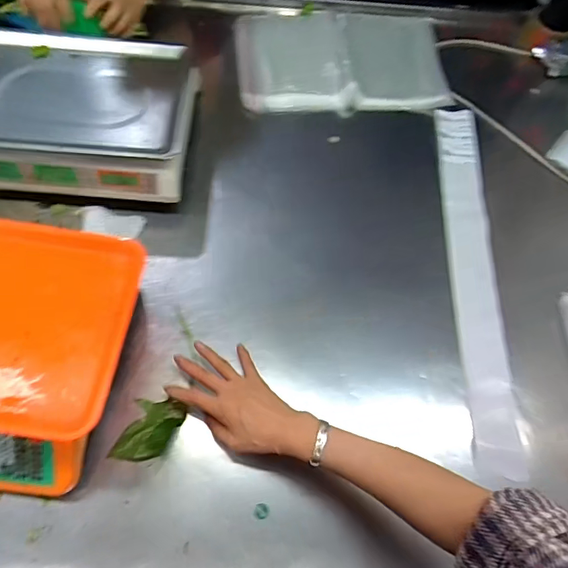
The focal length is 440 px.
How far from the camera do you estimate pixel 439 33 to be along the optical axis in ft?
2.781

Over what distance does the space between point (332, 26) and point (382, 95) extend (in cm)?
17.0

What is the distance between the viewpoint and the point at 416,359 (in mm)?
593

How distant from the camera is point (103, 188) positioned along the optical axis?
62.2 centimetres

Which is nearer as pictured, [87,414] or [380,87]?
[87,414]

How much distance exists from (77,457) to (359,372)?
352 millimetres

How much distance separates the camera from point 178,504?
49.6 cm

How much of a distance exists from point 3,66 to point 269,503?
70.7 centimetres

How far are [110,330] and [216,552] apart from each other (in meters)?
0.269

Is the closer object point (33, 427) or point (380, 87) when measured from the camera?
point (33, 427)

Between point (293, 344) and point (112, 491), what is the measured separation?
11.08 inches

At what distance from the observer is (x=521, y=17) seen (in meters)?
0.843

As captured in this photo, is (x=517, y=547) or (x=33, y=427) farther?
(x=33, y=427)

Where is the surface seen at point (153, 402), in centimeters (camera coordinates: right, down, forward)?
(-16.5, 15.0, 54.8)

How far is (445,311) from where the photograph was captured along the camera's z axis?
0.626 meters

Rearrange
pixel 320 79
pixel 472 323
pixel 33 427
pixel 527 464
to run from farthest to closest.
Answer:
pixel 320 79, pixel 472 323, pixel 527 464, pixel 33 427

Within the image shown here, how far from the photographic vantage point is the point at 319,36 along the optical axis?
0.818 m

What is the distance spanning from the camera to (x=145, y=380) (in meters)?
0.563

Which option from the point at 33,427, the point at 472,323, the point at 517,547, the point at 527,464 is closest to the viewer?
the point at 517,547

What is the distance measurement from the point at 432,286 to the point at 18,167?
0.602m

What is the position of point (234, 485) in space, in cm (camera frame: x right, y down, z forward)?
(-5.9, 23.6, 51.1)

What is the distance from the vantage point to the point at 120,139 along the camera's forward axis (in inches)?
25.02

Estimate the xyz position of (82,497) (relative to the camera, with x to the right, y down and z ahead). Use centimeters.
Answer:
(-23.0, 24.3, 48.6)
